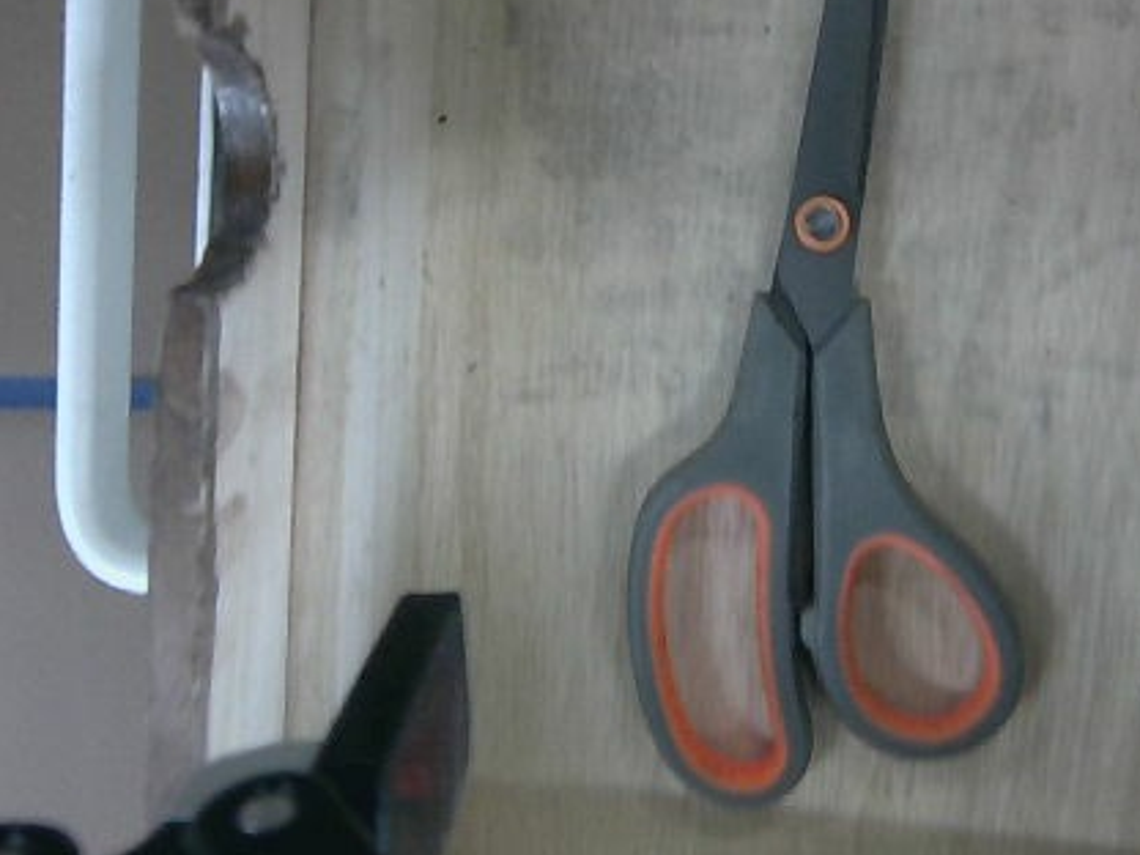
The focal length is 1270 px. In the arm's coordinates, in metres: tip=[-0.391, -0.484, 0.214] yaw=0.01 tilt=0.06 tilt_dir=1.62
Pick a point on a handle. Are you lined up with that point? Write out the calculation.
Handle: at (716, 576)
Where the gripper would land: (770, 550)
Error right in the picture: about -0.011 m
Error up in the picture: about -0.008 m
Picture right, in the arm's axes = (cos(yaw), sin(yaw)) = (cos(0.01), sin(0.01)) = (1.000, 0.010)
Picture up, in the arm's axes = (-sin(yaw), cos(yaw)) = (-0.010, 1.000)
Move = error right * picture right + error up * picture up = -0.011 * (1.000, 0.010) + (-0.008) * (-0.010, 1.000) = (-0.011, -0.008) m
Goal = tip + move = (-0.391, -0.484) + (-0.011, -0.008) = (-0.402, -0.492) m
Length of the move = sqrt((-0.011)^2 + (-0.008)^2) = 0.014 m
Lined up (within 0.02 m)? 0.014 < 0.02, so yes
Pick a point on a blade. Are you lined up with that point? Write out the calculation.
Blade: at (815, 278)
Where the gripper would land: (770, 550)
Error right in the picture: about 0.009 m
Error up in the picture: about 0.051 m
Picture right, in the arm's axes = (cos(yaw), sin(yaw)) = (cos(0.01), sin(0.01)) = (1.000, 0.010)
Picture up, in the arm's axes = (-sin(yaw), cos(yaw)) = (-0.010, 1.000)
Move = error right * picture right + error up * picture up = 0.009 * (1.000, 0.010) + 0.051 * (-0.010, 1.000) = (0.008, 0.051) m
Goal = tip + move = (-0.391, -0.484) + (0.008, 0.051) = (-0.383, -0.433) m
Length of the move = sqrt(0.008^2 + 0.051^2) = 0.052 m
Lined up (within 0.02 m)? 0.052 >= 0.02, so no
